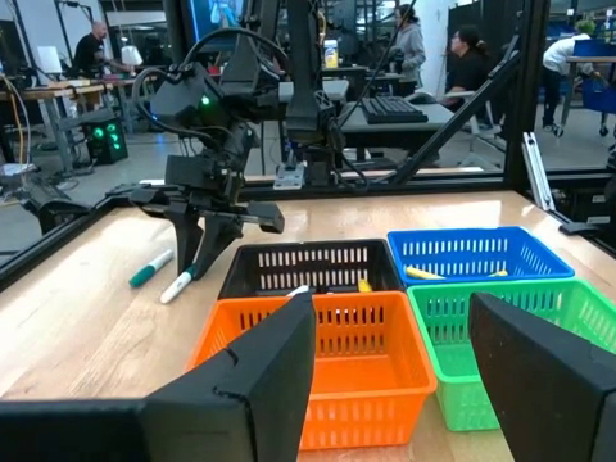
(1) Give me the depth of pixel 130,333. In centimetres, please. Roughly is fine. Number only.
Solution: 41
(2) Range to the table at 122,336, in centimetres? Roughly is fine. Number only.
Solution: 40
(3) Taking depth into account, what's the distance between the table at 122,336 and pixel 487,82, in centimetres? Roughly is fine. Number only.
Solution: 68
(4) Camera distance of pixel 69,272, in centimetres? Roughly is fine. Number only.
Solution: 54
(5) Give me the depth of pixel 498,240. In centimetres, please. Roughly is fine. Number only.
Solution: 44
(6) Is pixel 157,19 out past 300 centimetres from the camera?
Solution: yes
